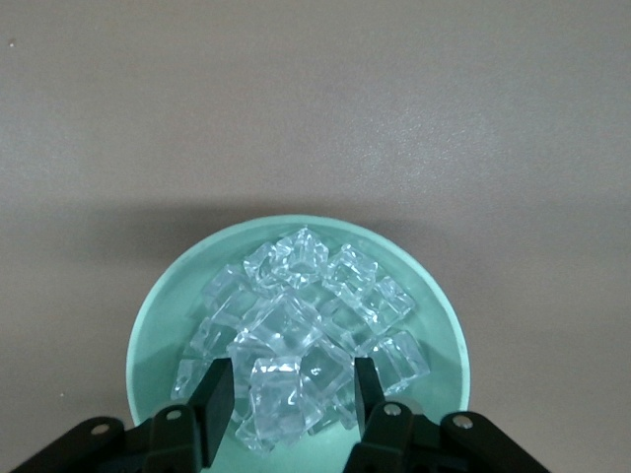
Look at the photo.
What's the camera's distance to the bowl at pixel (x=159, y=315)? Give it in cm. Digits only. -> 15.6
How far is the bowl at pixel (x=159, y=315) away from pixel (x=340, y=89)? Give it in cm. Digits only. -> 13.3
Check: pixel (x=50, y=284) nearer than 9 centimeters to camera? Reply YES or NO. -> NO
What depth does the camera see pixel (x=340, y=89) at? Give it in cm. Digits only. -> 18.6
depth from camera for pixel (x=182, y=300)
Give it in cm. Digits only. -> 16.4
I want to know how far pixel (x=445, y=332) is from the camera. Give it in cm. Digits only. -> 15.1
